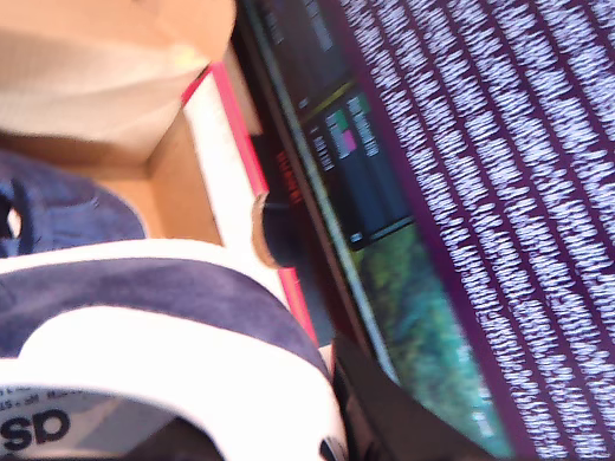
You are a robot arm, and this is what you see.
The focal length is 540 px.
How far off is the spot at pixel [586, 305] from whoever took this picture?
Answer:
That's 202 millimeters.
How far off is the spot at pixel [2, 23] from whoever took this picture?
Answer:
That's 231 millimeters.
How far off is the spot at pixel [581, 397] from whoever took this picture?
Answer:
That's 206 millimeters.
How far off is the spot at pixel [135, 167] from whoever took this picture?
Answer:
That's 356 millimeters.
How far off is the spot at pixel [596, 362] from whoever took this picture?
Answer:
That's 201 millimeters.
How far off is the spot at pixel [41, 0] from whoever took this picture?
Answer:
That's 281 millimeters.
